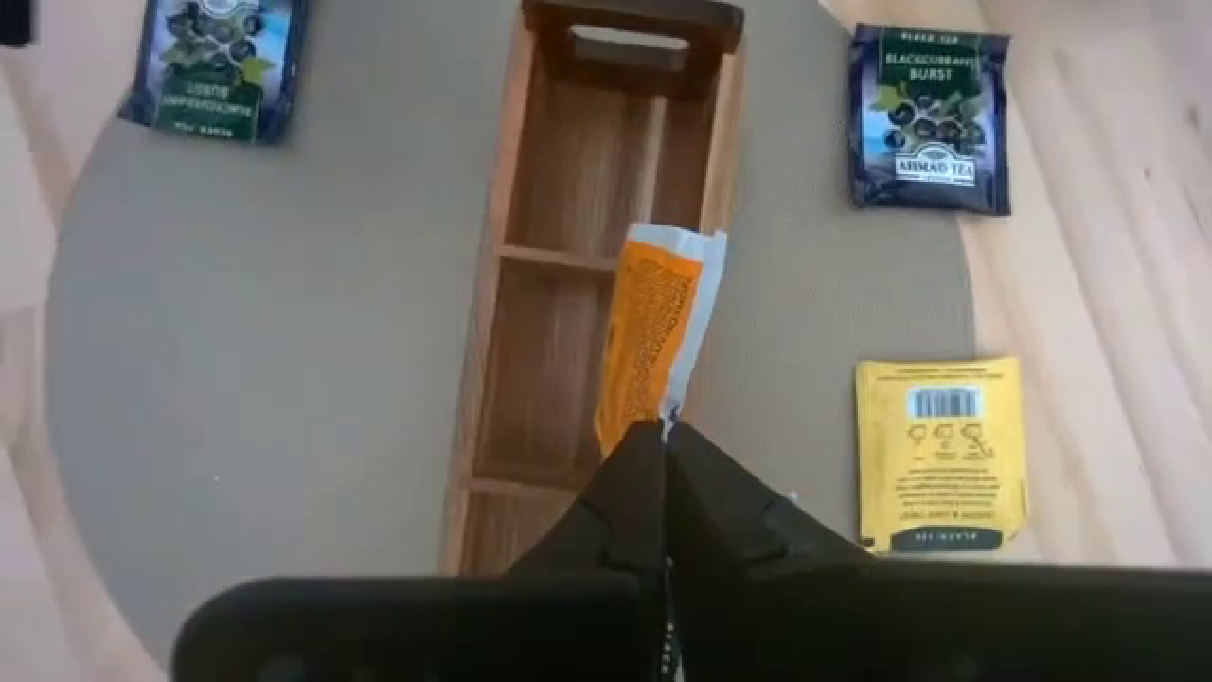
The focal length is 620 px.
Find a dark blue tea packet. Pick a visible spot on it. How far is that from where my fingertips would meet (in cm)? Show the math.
Where the fingertips would meet: pixel (661, 448), depth: about 10.9 cm
Dark blue tea packet: pixel (928, 74), depth: about 24.7 cm
Ahead = object depth - fingertip depth = 24.7 - 10.9 = 13.8 cm
Right of the fingertips: about 12.2 cm
Down from the fingertips: about -12.7 cm
Straight-line distance = sqrt(ahead^2 + right^2 + down^2) = sqrt(13.8^2 + 12.2^2 + (-12.7)^2) = 22.4 cm
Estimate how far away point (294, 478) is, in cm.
25.0
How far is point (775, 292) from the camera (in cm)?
25.0
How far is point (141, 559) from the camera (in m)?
0.250
